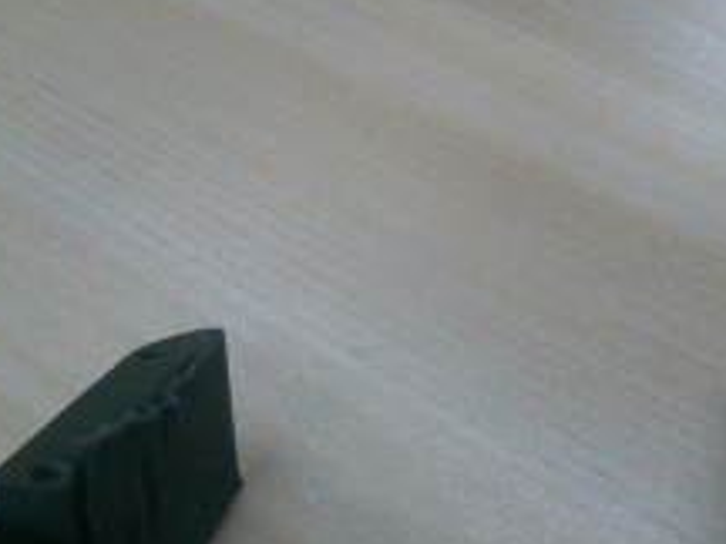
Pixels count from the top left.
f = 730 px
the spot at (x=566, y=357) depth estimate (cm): 10.9
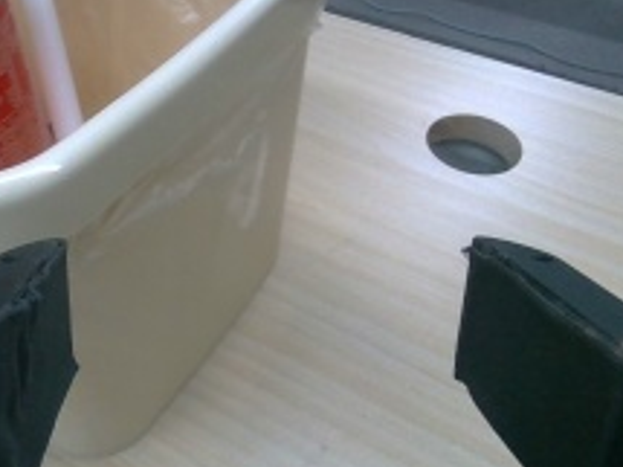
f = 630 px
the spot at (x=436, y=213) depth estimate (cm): 32.4
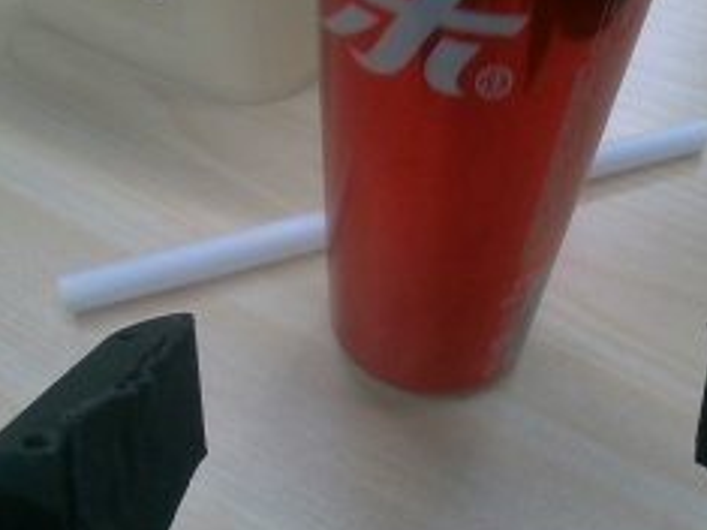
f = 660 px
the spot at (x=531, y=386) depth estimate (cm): 17.7
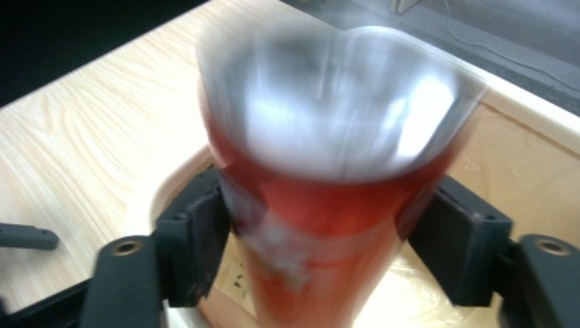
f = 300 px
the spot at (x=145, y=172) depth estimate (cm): 29.1
